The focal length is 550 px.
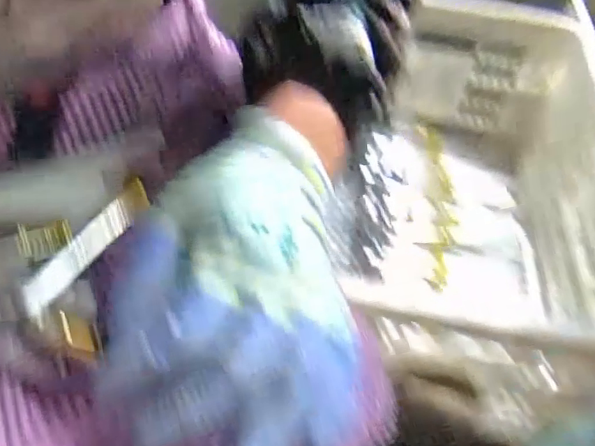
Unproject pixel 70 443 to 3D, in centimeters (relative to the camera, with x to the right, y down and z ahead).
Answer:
(-9.5, 9.3, 23.0)

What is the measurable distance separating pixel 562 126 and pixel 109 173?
1.905 feet

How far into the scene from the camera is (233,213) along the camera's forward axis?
0.225 m

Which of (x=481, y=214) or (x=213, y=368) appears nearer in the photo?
(x=213, y=368)

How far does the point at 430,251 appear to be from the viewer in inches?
26.12

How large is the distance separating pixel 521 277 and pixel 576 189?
5.69 inches

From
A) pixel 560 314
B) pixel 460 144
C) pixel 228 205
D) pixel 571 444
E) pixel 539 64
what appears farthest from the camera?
pixel 460 144

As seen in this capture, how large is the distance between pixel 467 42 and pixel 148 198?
65.0 centimetres

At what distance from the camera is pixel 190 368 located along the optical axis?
0.205m

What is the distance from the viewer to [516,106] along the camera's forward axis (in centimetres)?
79.8

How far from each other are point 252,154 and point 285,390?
0.106 m

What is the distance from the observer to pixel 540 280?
2.218ft

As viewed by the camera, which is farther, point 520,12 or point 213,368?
point 520,12

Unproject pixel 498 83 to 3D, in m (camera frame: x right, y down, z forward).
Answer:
(0.293, -0.203, 0.798)

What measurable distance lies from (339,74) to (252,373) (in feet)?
0.528

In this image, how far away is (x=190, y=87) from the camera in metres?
0.347

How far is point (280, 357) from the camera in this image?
0.211 m

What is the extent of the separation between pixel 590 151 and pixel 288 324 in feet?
1.734

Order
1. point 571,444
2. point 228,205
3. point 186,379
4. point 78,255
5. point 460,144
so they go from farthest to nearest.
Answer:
point 460,144 > point 571,444 > point 78,255 > point 228,205 > point 186,379

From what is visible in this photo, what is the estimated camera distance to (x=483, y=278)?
2.525 ft

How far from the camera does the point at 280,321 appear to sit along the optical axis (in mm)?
215

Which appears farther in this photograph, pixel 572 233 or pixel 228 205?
pixel 572 233

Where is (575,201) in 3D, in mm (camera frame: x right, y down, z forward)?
(312, -24, 614)
